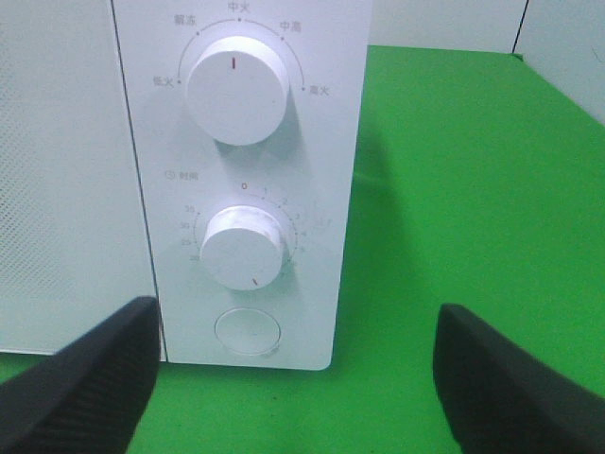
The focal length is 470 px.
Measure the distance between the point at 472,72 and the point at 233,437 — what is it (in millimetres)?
776

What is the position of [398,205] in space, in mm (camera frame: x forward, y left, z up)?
(456, -92, 4)

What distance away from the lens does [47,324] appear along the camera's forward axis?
0.255m

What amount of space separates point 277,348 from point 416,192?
0.889ft

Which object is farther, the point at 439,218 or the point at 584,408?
the point at 439,218

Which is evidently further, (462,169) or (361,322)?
(462,169)

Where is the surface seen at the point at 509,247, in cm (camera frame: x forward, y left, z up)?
(40.9, -17.8, -3.2)

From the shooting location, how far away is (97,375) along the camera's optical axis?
0.082 m

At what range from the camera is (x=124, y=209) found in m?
0.215

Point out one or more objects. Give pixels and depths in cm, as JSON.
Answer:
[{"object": "white round timer knob", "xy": [244, 246], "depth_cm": 20.4}]

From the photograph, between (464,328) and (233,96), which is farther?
(233,96)

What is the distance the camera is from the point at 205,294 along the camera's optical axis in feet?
0.787

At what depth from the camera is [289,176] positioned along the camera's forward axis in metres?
0.203

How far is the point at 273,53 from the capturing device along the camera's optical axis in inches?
6.87

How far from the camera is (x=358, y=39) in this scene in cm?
17.5

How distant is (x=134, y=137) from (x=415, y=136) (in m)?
0.458

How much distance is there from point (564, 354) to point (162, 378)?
25.6 centimetres

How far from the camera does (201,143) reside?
197 mm
